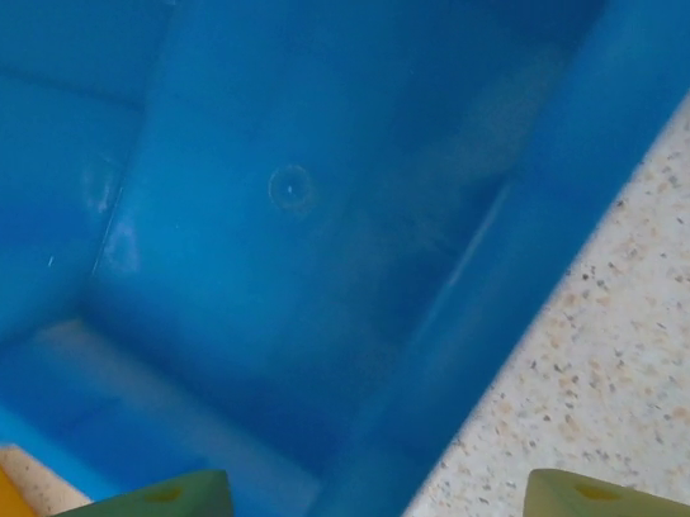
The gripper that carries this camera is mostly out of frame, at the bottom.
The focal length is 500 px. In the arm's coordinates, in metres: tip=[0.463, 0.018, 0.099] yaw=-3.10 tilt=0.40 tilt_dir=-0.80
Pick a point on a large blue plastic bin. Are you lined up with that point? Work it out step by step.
Large blue plastic bin: at (268, 228)
Spot straight below the gripper: (400, 448)
Offset right in the picture ≈ -0.061 m
Offset up in the picture ≈ 0.049 m
Picture right, in the arm's axes = (cos(yaw), sin(yaw)) = (cos(-3.10), sin(-3.10)) = (-0.999, -0.042)
Picture up, in the arm's axes = (-sin(yaw), cos(yaw)) = (0.042, -0.999)
Move = offset right · picture right + offset up · picture up = -0.061 · (-0.999, -0.042) + 0.049 · (0.042, -0.999) = (0.063, -0.046) m
Target = tip + move = (0.463, 0.018) + (0.063, -0.046) = (0.526, -0.028) m
Distance to move = √(0.063² + (-0.046)²) = 0.078 m
Lined up (within 0.02 m)? 0.078 ≥ 0.02, so no
